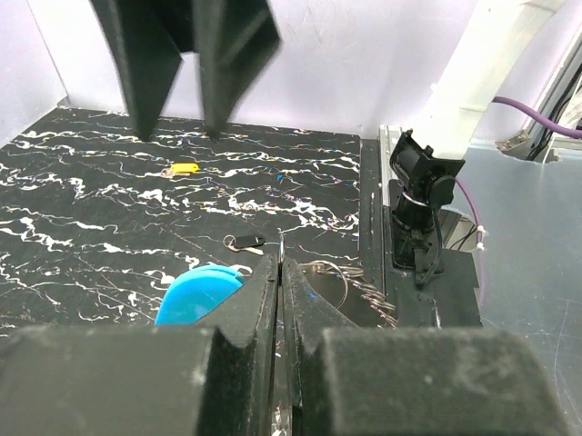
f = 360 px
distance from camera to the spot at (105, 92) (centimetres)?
Depth: 82.7 centimetres.
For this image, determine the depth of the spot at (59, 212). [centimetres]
I'd say 57.1 centimetres.
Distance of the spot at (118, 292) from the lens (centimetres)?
Somewhere near 46.4 centimetres.
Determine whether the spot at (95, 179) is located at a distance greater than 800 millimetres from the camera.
no
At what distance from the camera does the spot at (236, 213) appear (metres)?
Its depth is about 0.576 metres.
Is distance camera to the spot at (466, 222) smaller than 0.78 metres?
yes
